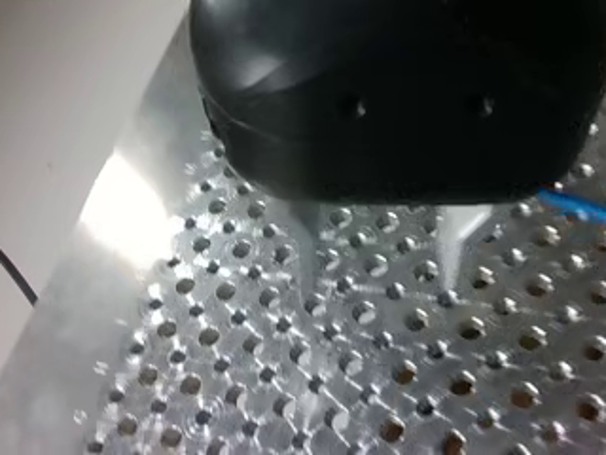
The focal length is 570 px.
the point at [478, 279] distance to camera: 212 millimeters
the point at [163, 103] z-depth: 311 millimeters
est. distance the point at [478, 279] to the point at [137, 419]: 141 millimeters
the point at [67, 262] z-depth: 276 millimeters
